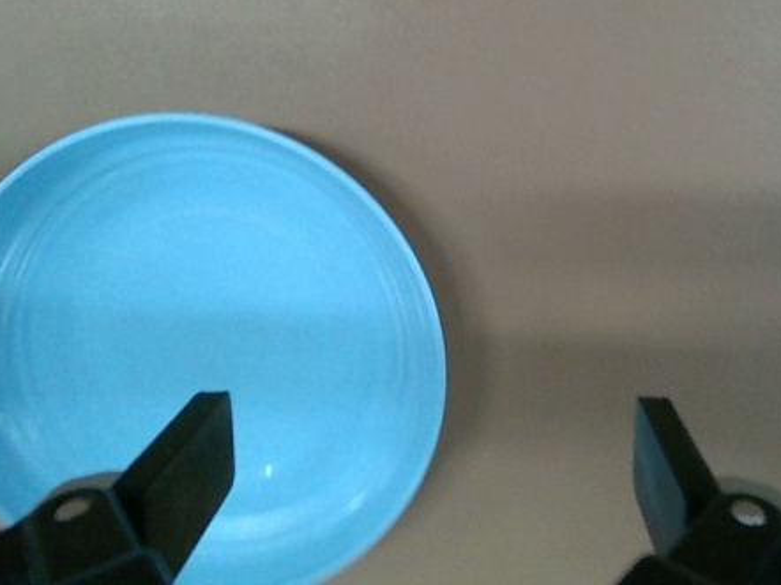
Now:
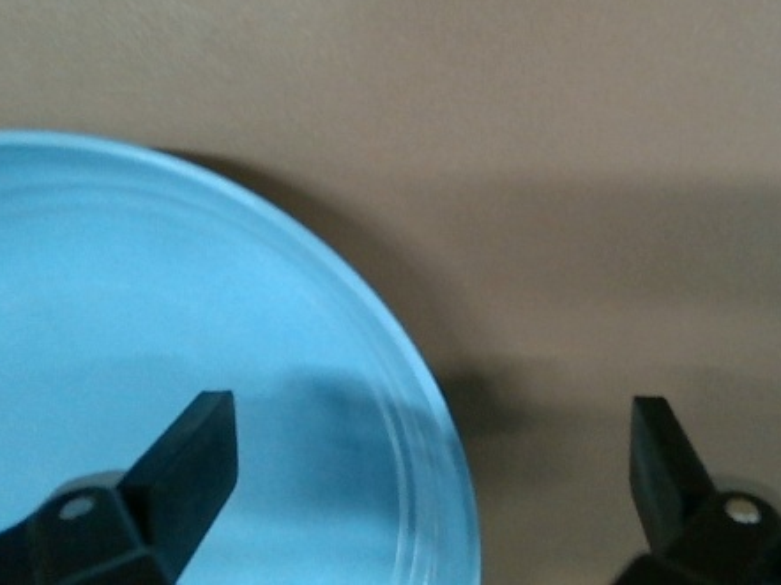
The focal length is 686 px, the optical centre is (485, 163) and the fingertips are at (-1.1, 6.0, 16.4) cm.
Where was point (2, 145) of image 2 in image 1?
[145, 124]
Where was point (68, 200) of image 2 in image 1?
[193, 162]
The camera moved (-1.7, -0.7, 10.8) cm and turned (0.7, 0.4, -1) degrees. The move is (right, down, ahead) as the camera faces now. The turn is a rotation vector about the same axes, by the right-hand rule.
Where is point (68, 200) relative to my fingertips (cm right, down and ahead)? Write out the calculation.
In image 1: (193, 162)
Lens distortion: small
With the camera's turn undone = (193, 162) rotated by (-0.7, -0.4, 1) degrees = (187, 165)
Disparity in x = 187 - 68 = 119 px
Pixels from centre = 187 - 485 = -298 px
Depth = (focal length * move right - pixels from centre * move ahead) / disparity = (686 * (-1.7) - (-298) * 10.8) / 119 = (-1166.2 - (-3218.4)) / 119 = 2052.2 / 119 = 17.2 cm
Right of the camera = (x - centre x) * depth / focal length = (68 - 485) * 17.2 / 686 = -10.5 cm
Down from the camera = (y - centre y) * depth / focal length = (200 - 163) * 17.2 / 686 = 0.9 cm
Offset = (right, down, depth) - fingertips = (-10.5, 0.9, 17.2) - (-1.1, 6.0, 16.4) = (-9.4, -5.1, 0.8) cm
Between the fingers? no
